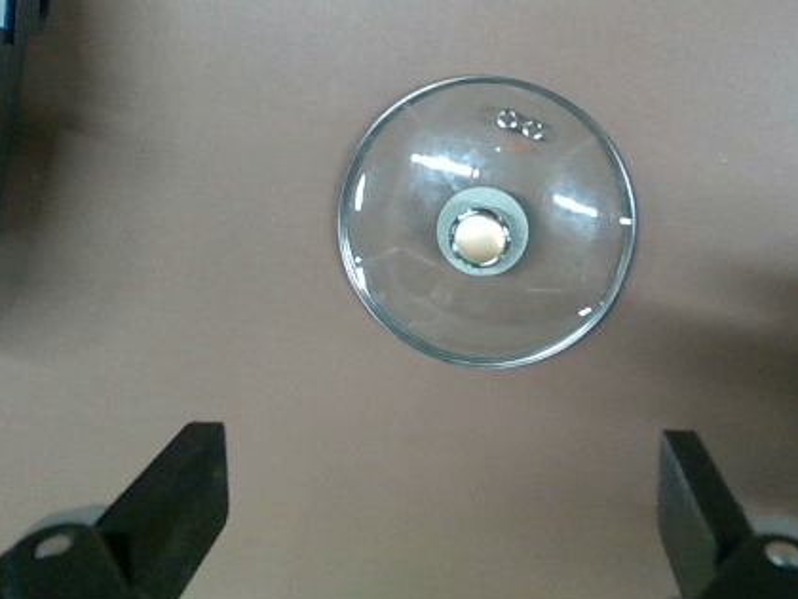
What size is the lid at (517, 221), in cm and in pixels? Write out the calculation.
True size: about 24.1 cm
Opposite edges: (339, 221), (635, 221)
Size in the image = 635 - 339 = 296 px
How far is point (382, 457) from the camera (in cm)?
63.8
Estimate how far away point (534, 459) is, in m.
0.63
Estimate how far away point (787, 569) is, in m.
0.10
